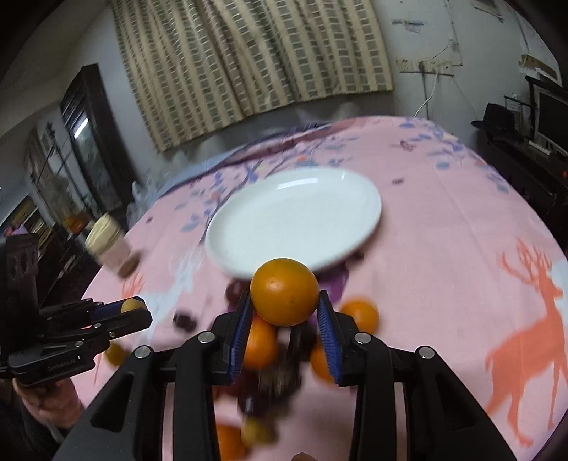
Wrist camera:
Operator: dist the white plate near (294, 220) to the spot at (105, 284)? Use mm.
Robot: 445 mm
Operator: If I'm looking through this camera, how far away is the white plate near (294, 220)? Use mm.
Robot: 330 mm
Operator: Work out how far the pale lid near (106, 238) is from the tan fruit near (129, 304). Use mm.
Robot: 268 mm
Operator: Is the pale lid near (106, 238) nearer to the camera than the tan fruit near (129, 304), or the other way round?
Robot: The tan fruit
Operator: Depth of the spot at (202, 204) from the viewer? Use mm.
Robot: 492 mm
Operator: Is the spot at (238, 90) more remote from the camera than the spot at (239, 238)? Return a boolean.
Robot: True
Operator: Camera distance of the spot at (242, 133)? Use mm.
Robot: 1133 mm
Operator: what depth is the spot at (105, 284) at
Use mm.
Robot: 367 mm
